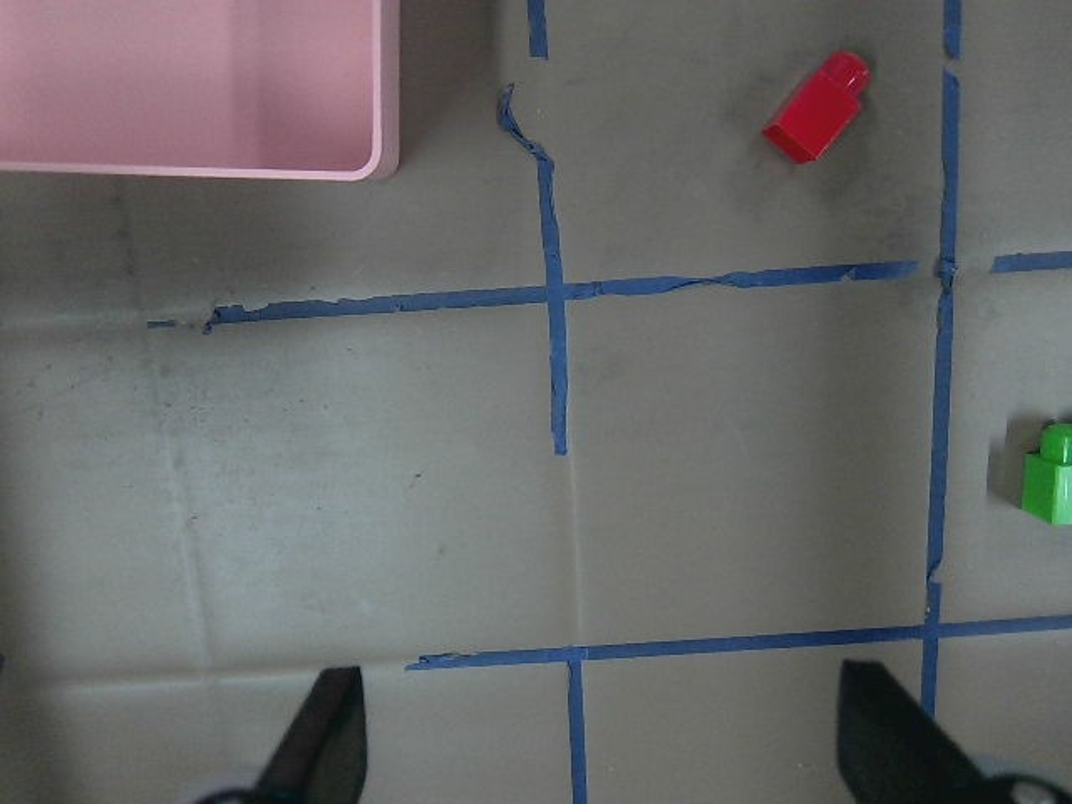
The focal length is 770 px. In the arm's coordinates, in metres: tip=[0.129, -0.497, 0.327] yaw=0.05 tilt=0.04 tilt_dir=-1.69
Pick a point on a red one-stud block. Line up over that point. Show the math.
Red one-stud block: at (824, 104)
Spot straight below the gripper: (563, 426)
Error right in the image ~ 0.145 m
Error up in the image ~ 0.184 m
Image right, in the arm's axes = (cos(yaw), sin(yaw)) = (cos(0.05), sin(0.05)) = (0.999, 0.050)
Image up, in the arm's axes = (-sin(yaw), cos(yaw)) = (-0.050, 0.999)
Move = error right * image right + error up * image up = 0.145 * (0.999, 0.050) + 0.184 * (-0.050, 0.999) = (0.136, 0.191) m
Target = tip + move = (0.129, -0.497) + (0.136, 0.191) = (0.265, -0.306) m
Distance to move = sqrt(0.136**2 + 0.191**2) = 0.234 m
Lined up before moving (within 0.02 m)? 0.234 >= 0.02, so no
